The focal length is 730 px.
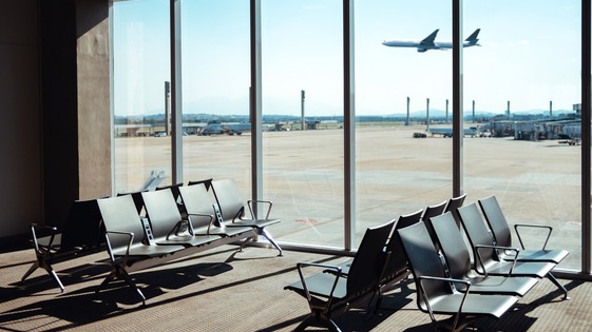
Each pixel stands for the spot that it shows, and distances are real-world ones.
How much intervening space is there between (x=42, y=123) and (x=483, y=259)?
22.6ft

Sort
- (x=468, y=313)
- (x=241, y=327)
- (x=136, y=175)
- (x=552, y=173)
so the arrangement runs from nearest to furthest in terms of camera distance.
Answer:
(x=468, y=313), (x=241, y=327), (x=552, y=173), (x=136, y=175)

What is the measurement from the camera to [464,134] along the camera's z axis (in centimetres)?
830

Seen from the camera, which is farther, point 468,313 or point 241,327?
point 241,327

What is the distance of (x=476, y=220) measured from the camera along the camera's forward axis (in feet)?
19.4

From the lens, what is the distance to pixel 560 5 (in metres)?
7.77

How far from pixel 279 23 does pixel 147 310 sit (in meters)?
4.60

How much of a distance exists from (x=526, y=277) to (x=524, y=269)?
1.23 feet

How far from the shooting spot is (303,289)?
5128 mm

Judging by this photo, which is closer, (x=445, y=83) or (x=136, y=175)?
(x=445, y=83)

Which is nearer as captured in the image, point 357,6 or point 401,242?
point 401,242

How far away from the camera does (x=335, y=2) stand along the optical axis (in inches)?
356

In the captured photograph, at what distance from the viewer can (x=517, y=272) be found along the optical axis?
5.53m

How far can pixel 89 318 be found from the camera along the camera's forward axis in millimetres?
5960

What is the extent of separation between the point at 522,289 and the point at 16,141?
7438mm

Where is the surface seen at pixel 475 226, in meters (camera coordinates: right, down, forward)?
(1.44, 0.48, 5.82)

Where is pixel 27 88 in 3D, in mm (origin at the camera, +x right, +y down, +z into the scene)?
(-3707, -1079, 10071)

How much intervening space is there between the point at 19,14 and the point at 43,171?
2.17m

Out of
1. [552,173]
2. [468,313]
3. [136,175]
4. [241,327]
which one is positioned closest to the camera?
[468,313]

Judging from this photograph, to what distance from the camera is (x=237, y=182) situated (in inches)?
382

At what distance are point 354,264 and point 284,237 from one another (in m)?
4.62

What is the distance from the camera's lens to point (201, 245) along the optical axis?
714cm

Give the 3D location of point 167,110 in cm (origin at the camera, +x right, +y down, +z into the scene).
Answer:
(-181, -79, 1026)
